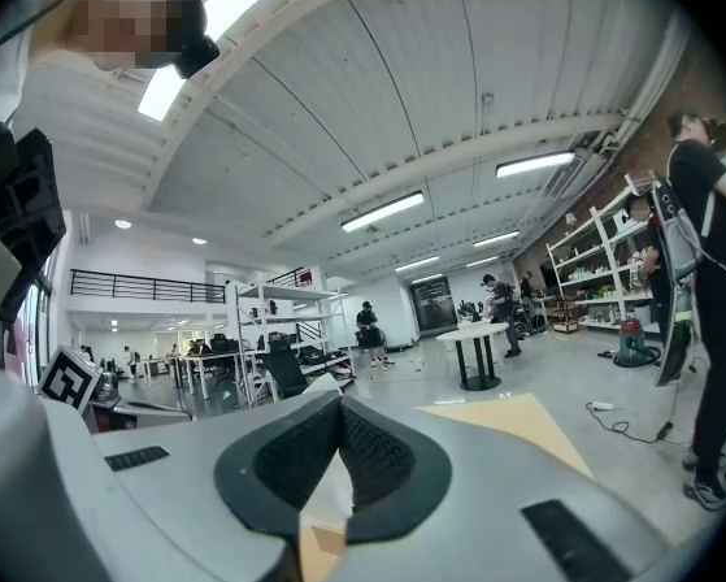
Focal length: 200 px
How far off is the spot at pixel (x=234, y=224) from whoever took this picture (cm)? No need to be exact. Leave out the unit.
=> 238
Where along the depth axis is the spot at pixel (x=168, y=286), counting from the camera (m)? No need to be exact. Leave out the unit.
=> 4.98
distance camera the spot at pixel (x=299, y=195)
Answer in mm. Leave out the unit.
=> 2241
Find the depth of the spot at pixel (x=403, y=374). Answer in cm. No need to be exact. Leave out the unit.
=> 347
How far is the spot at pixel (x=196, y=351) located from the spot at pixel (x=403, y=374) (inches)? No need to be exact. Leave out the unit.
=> 239
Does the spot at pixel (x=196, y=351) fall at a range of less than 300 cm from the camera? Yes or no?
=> No
